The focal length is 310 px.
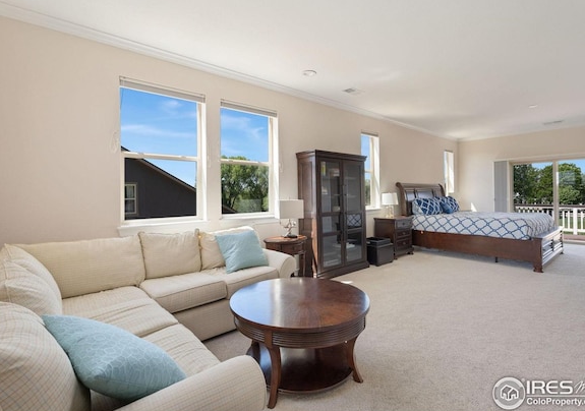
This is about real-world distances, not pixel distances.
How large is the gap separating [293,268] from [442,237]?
366cm

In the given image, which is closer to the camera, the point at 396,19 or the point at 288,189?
the point at 396,19

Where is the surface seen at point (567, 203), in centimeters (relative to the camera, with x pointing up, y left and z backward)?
(3, -617, -693)

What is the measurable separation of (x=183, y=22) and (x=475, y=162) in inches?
298

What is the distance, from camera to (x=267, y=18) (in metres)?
2.58

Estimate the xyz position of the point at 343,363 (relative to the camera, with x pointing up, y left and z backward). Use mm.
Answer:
(-1017, -327, -1956)

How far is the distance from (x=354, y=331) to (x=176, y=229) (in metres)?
2.24

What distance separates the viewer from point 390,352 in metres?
2.19

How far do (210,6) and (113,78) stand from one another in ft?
3.93

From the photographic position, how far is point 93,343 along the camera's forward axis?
987 millimetres

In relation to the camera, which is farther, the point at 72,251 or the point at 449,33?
the point at 449,33

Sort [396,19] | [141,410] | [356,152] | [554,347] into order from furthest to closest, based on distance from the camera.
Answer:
[356,152]
[396,19]
[554,347]
[141,410]

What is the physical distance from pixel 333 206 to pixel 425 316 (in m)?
1.96

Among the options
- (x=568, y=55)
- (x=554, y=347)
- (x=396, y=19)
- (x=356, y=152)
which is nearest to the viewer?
(x=554, y=347)

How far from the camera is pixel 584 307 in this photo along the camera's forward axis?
9.78 ft

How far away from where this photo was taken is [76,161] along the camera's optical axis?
8.89 ft

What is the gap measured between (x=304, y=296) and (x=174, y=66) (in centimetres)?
274

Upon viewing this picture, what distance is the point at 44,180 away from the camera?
2564 mm

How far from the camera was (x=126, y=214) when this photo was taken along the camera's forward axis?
3082mm

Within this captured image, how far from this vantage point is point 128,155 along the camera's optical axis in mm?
3053

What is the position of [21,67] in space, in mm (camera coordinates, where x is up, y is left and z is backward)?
(1101, 2166, -2487)

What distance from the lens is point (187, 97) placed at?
337 centimetres

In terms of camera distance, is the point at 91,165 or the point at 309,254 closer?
the point at 91,165
